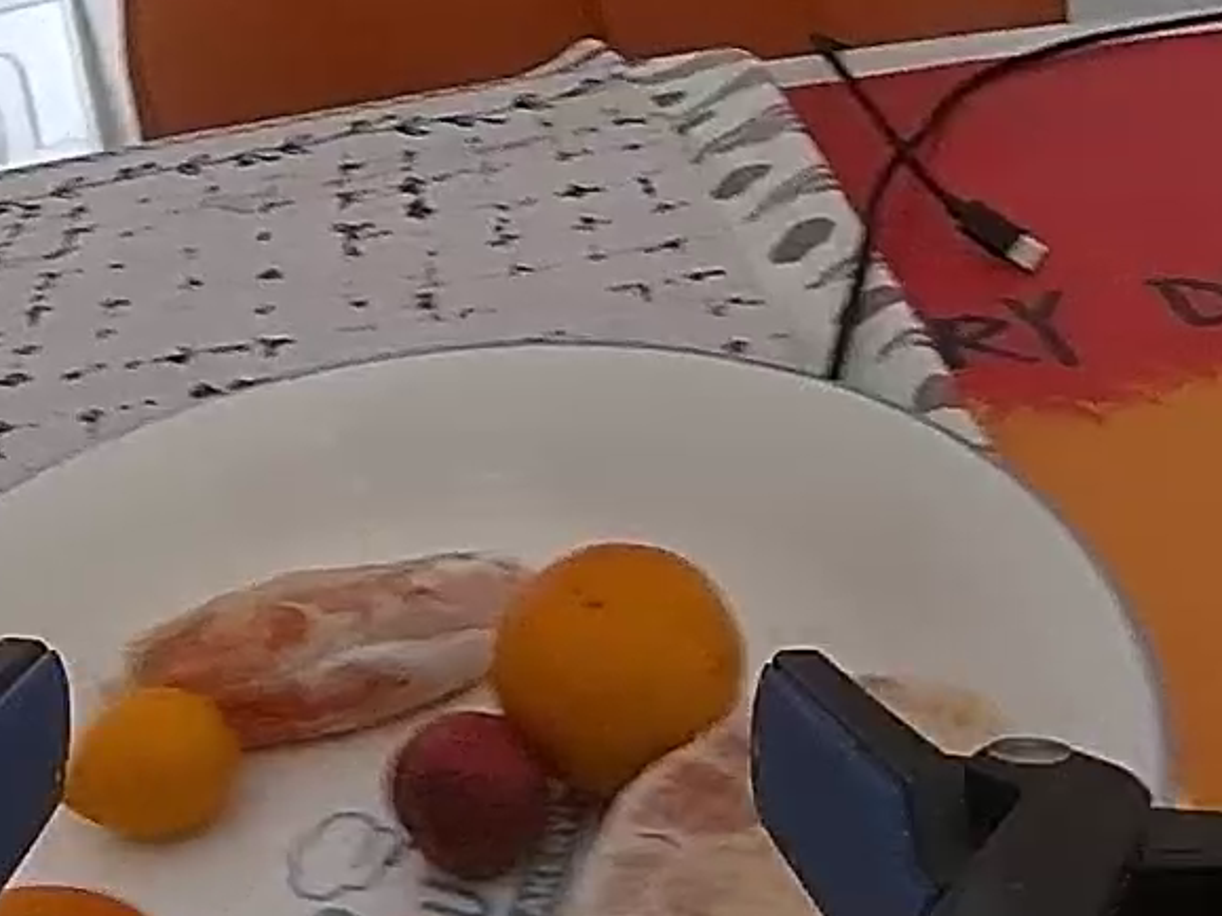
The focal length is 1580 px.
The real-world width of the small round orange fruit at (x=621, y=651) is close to 3.5 cm.
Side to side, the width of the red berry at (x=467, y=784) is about 2.4 cm.
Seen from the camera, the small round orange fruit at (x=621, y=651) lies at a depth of 21.9 cm.
